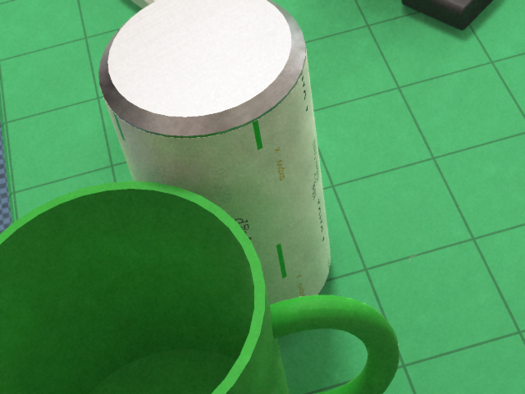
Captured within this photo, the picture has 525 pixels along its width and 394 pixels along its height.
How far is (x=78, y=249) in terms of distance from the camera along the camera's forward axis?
0.315 m

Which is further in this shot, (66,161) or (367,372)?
(66,161)

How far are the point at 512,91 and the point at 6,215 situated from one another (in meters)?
1.178

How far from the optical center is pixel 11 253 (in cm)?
29.5

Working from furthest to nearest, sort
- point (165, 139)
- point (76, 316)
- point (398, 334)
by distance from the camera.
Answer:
1. point (398, 334)
2. point (76, 316)
3. point (165, 139)

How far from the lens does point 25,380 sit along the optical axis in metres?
0.322

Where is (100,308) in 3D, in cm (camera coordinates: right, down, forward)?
(-5.7, 3.9, 34.1)

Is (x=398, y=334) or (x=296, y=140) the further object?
(x=398, y=334)

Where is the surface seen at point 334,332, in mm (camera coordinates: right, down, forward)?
(28, 52, 375)

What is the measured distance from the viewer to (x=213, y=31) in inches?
12.10

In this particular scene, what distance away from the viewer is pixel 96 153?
1.472 ft

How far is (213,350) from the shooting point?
0.370 m

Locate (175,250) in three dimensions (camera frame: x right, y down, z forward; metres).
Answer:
(-0.028, 0.018, 0.320)

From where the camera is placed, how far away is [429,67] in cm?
45.6

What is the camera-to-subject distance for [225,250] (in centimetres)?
30.0

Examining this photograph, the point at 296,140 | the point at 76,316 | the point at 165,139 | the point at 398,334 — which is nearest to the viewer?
the point at 165,139

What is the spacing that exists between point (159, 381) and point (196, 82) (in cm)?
12.8

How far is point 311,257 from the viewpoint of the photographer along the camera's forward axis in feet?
1.178

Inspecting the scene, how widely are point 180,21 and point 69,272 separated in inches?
3.52

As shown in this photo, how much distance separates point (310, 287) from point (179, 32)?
0.380 feet

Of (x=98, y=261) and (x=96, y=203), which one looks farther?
(x=98, y=261)

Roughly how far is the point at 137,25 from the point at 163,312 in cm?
10.5

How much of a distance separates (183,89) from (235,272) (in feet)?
0.196
